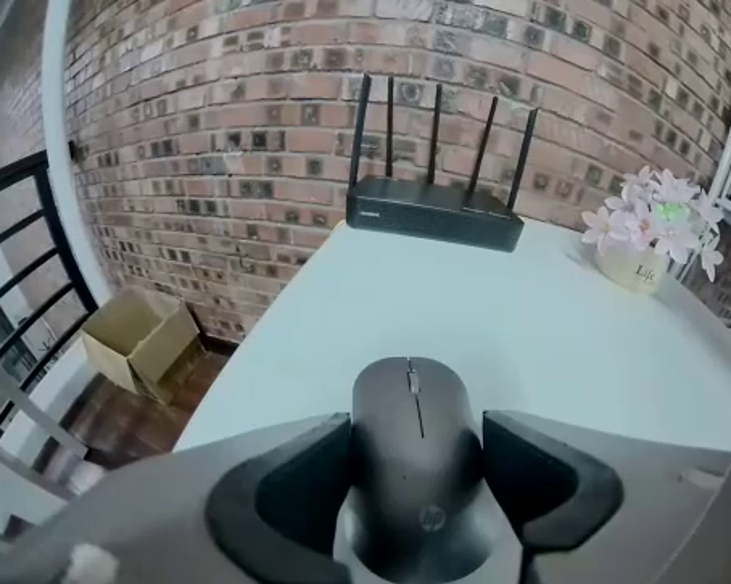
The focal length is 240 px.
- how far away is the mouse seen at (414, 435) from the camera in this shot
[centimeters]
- 9.9 cm.
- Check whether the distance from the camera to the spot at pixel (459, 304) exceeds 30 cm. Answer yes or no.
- No.
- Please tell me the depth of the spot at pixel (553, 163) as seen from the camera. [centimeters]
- 40.5 cm.
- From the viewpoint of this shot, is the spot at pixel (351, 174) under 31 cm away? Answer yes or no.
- No.
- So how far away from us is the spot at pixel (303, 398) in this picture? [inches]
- 5.3 in.
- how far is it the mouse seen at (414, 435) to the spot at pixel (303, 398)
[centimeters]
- 6.8 cm.
